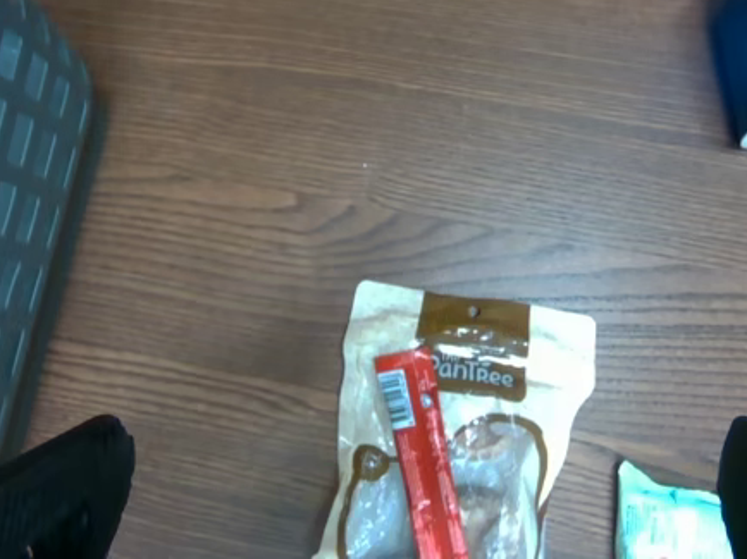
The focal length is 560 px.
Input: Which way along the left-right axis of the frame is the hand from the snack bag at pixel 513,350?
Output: left
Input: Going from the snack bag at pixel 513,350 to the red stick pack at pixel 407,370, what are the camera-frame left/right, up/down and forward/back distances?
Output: 6.5 cm left, then 0.9 cm down, then 1.6 cm back
